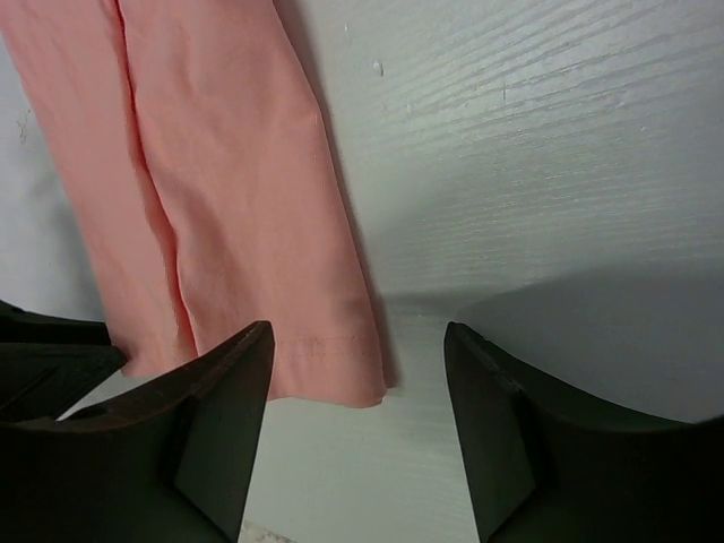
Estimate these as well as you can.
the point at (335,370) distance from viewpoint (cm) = 18
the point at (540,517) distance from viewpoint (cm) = 7
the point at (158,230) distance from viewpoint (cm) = 20
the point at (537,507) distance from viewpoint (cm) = 7
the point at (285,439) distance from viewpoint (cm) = 23
